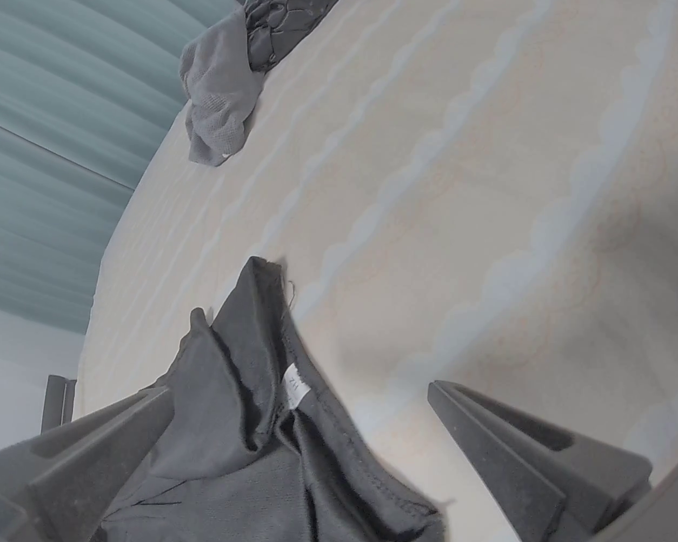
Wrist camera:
[request] depth of pixel (444, 242)
a) 18.4 cm
b) 12.7 cm
[reply] b
[request] depth of pixel (467, 179)
a) 2.9 cm
b) 7.8 cm
c) 12.8 cm
d) 4.8 cm
[reply] c
[request] depth of pixel (131, 180)
a) 130.2 cm
b) 72.4 cm
c) 234.2 cm
d) 421.2 cm
[reply] a
[request] depth of pixel (411, 490)
a) 15.1 cm
b) 23.1 cm
c) 35.2 cm
d) 9.9 cm
[reply] d
[request] depth of pixel (325, 383)
a) 26.3 cm
b) 14.3 cm
c) 7.8 cm
d) 4.2 cm
[reply] b
[request] depth of pixel (282, 31)
a) 16.4 cm
b) 8.8 cm
c) 30.8 cm
d) 57.7 cm
[reply] c
[request] Pixel (217, 285) closer than 20 cm to the lens?
a) No
b) Yes
[reply] a
